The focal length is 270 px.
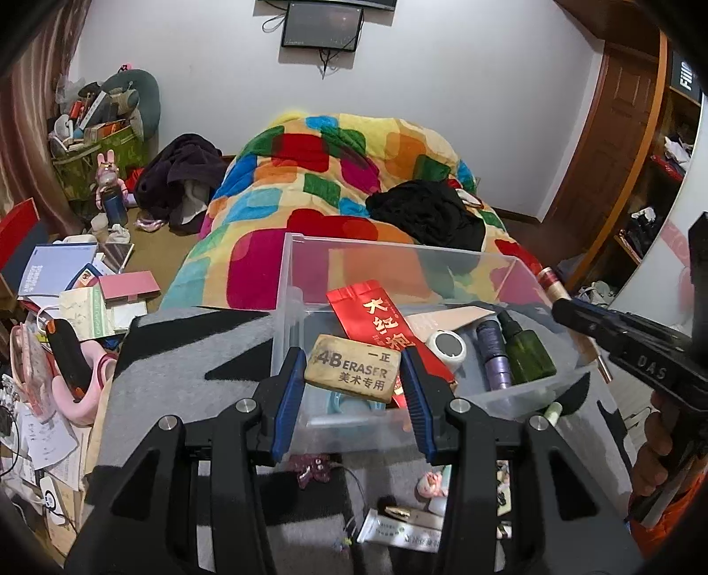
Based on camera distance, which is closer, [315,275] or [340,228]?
[315,275]

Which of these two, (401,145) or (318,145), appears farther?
(401,145)

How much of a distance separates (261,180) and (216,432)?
64.4cm

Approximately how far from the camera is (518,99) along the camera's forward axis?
4.309 feet

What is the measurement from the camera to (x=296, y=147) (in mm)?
655

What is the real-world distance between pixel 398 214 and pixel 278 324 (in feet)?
1.678

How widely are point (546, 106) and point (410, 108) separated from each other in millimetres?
1140

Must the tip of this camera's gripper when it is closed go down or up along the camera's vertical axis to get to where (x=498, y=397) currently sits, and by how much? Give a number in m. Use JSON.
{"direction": "down", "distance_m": 0.030}

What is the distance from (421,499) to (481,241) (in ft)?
2.011

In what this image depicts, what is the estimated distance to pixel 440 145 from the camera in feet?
2.659

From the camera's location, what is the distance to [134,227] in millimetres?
689

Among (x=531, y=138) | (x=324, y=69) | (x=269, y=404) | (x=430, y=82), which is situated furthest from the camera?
(x=531, y=138)

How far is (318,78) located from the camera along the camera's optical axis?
1.193 m

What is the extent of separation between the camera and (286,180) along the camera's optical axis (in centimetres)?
59.9

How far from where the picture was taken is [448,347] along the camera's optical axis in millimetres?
220

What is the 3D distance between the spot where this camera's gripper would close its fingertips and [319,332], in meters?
0.117

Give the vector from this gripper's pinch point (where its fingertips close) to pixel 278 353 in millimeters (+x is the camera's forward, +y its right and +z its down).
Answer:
(1, -38, 0)

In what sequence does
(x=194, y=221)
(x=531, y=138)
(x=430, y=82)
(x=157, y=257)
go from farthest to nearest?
(x=531, y=138) > (x=430, y=82) > (x=194, y=221) > (x=157, y=257)

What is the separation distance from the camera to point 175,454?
0.162 feet

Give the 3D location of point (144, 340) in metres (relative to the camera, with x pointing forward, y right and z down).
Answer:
(0.189, -0.190, 0.050)

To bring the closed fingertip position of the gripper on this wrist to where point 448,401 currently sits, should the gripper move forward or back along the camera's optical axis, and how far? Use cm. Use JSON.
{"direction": "back", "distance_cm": 5.4}

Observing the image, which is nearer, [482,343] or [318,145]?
[482,343]

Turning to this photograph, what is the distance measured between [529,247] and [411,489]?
2149 millimetres

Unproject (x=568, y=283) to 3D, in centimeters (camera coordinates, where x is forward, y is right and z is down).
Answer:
(119.3, 121.2, -1.4)

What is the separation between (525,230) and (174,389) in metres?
2.508

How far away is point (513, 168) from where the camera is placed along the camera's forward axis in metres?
1.743

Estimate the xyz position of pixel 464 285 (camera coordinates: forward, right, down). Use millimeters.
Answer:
(284, 121, 0)
